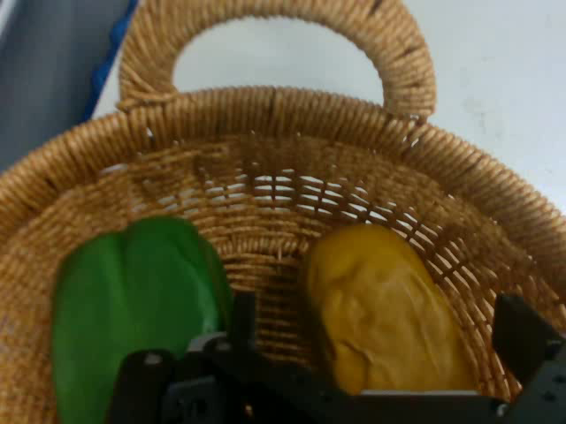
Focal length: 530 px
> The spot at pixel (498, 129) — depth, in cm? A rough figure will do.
I'd say 27 cm.
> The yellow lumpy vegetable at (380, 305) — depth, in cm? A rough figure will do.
I'd say 19 cm.
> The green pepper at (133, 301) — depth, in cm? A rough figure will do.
I'd say 18 cm.
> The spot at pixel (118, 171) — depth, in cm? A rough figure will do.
I'd say 21 cm.
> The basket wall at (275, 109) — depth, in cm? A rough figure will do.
I'd say 20 cm.
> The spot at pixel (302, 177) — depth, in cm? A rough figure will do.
I'd say 23 cm.
